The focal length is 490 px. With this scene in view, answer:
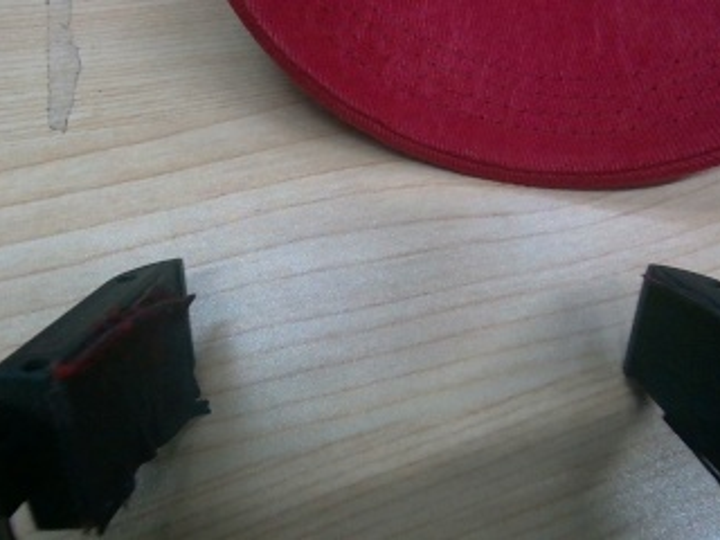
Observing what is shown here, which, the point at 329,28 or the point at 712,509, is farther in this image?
the point at 329,28

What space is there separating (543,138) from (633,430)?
6.5 cm

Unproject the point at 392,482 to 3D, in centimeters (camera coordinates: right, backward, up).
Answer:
(0.6, -8.6, -3.8)

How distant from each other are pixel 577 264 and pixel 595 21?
0.06 m

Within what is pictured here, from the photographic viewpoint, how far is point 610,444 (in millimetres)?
89

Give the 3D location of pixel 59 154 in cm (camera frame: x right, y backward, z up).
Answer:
(-7.3, -11.9, 2.8)

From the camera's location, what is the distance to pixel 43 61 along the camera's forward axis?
133 mm

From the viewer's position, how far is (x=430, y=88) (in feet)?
0.38

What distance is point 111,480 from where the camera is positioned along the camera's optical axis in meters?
0.06

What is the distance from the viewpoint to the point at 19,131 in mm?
122

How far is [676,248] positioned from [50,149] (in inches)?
5.83

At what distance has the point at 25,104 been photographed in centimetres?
12.6

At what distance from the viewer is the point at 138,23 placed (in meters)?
0.14

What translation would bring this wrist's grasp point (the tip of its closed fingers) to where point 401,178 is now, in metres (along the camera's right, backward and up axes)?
(-0.001, -0.001, 0.029)

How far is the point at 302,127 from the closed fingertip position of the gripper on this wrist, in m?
0.05

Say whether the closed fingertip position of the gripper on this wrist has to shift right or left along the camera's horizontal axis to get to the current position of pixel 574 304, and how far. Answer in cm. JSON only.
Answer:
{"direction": "right", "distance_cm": 3.4}

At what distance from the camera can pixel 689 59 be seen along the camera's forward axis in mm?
109

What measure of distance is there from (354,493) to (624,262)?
0.07 metres

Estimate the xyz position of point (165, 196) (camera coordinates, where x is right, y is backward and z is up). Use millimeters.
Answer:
(-45, -113, 17)

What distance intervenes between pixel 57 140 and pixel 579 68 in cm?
12.8

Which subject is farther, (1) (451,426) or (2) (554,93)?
(2) (554,93)

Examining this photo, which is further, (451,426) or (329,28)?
(329,28)

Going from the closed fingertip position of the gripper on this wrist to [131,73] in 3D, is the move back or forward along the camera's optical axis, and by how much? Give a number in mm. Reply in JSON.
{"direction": "forward", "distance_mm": 18}

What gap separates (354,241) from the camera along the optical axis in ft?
0.35

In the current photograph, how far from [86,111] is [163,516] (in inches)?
3.92
